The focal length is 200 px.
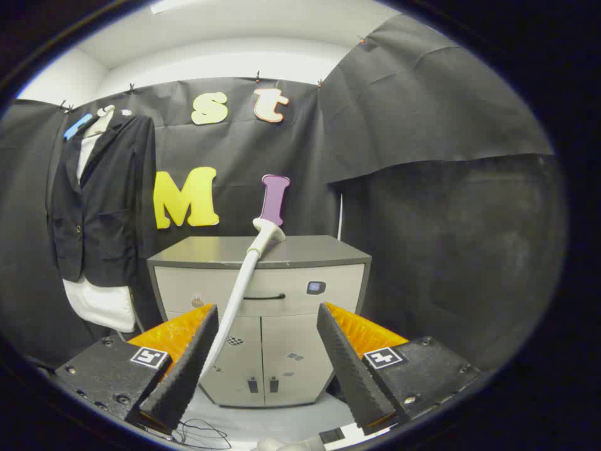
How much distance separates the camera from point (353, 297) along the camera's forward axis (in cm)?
45.2

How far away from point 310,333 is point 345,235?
1.823ft

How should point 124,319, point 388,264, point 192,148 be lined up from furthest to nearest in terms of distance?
1. point 192,148
2. point 388,264
3. point 124,319

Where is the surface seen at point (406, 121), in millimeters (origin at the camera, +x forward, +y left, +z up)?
(427, -310, 328)

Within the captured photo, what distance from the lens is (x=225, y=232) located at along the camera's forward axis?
878 mm

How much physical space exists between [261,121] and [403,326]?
115.2cm

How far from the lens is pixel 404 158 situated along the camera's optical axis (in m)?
0.469

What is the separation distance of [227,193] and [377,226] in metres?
0.653

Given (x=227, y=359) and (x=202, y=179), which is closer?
(x=227, y=359)

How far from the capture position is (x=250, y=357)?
0.423 m

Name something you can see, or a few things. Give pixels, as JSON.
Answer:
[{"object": "pale floor", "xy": [266, 420]}]

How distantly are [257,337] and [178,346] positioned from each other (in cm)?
42.7

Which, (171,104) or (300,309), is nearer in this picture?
(300,309)

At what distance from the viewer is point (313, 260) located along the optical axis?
0.421 meters

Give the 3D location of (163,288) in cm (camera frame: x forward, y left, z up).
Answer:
(35.6, 30.2, -16.5)

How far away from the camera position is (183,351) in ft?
0.227

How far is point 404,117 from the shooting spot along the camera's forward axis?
1.414ft

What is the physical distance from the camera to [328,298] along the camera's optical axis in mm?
438
